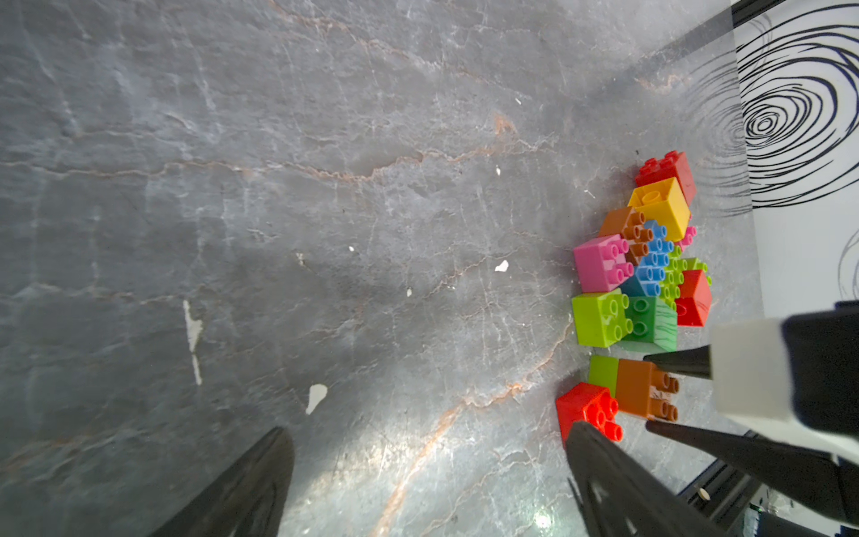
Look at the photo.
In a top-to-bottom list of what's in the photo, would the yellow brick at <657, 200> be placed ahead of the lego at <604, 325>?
yes
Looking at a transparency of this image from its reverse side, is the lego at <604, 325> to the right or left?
left
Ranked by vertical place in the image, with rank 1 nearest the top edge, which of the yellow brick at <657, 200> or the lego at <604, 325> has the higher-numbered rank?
the lego
